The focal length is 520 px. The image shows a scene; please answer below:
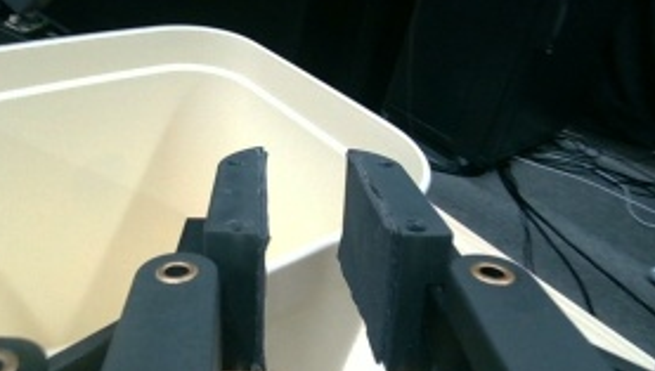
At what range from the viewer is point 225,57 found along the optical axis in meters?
0.270

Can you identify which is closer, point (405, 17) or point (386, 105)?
point (405, 17)

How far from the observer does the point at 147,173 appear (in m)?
0.282

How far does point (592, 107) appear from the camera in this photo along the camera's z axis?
2.288m

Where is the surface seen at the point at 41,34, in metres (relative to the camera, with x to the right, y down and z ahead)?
(-0.221, -0.117, 0.368)

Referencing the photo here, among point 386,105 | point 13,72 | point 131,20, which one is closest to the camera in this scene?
point 13,72

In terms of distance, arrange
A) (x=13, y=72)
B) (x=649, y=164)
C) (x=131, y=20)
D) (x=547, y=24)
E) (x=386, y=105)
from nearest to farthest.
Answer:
(x=13, y=72) → (x=131, y=20) → (x=547, y=24) → (x=386, y=105) → (x=649, y=164)

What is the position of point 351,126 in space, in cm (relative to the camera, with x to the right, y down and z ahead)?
(1.0, -2.6, 22.6)

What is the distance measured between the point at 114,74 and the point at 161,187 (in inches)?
2.88

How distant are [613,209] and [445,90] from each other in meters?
0.759

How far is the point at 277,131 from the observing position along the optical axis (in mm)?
255

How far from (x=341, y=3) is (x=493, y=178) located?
87.5 cm

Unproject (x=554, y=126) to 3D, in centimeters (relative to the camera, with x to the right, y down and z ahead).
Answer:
(92.1, -24.7, 222.7)

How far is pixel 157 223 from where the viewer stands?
300mm

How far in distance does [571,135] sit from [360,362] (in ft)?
7.151

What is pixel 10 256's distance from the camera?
0.247 metres

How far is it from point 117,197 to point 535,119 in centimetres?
197.8

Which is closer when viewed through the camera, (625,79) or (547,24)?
(547,24)

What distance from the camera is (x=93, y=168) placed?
260 millimetres

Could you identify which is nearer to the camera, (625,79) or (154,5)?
(154,5)

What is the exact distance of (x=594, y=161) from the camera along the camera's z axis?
7.444 feet

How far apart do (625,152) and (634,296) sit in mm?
855

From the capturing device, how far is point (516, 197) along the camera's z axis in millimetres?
1954
